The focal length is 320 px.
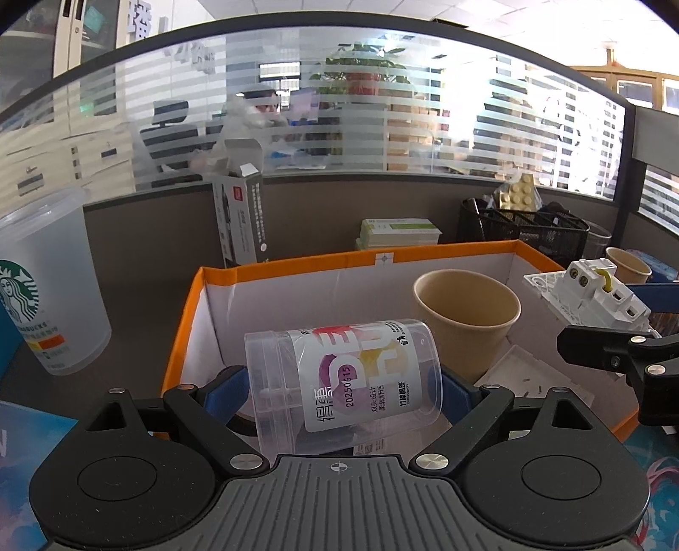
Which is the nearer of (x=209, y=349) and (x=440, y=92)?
(x=209, y=349)

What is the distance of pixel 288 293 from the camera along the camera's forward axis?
23.3 centimetres

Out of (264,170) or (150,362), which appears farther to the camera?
(264,170)

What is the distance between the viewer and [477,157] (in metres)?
0.381

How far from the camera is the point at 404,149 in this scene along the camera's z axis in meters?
0.371

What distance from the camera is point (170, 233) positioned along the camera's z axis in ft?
1.244

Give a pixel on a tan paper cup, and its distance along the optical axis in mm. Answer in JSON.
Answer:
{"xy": [467, 314], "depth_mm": 229}

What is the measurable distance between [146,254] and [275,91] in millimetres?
281

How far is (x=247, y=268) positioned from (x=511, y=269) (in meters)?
0.240

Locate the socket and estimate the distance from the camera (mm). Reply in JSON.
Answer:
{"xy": [590, 297], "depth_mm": 131}

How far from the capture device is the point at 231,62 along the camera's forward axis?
0.288m

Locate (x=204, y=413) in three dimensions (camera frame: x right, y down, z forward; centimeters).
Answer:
(-3.8, 3.4, 7.9)

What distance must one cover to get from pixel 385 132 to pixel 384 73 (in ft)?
0.256

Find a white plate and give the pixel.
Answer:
(535, 377)

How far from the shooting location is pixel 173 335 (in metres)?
0.307

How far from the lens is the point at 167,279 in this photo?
16.09 inches

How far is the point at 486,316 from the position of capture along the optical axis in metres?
0.218

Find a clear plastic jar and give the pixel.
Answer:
[344, 382]

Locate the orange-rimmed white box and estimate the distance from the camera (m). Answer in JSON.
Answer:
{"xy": [297, 265], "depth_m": 0.225}

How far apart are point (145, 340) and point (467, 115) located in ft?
1.585

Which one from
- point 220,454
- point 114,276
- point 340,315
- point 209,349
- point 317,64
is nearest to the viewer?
point 220,454

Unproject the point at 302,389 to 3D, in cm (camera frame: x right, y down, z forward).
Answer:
(-1.3, 3.3, 10.3)

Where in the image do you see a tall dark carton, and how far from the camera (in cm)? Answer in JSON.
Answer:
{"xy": [242, 221], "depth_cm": 32.9}
